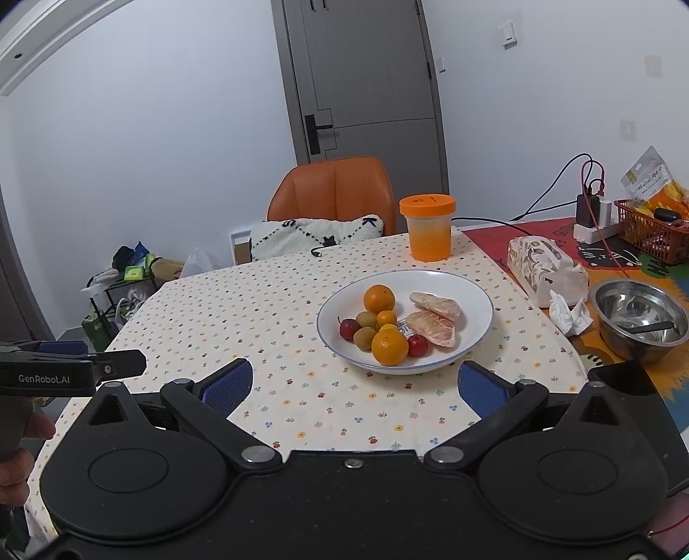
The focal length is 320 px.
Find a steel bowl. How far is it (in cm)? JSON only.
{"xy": [623, 304], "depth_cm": 30.4}
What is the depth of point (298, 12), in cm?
132.4
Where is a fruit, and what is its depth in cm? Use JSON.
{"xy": [379, 298], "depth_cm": 40.4}
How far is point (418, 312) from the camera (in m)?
0.378
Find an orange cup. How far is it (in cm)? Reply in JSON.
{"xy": [426, 213], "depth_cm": 51.7}
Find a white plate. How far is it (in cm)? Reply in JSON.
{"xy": [345, 304], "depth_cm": 42.0}
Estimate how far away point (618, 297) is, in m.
0.310
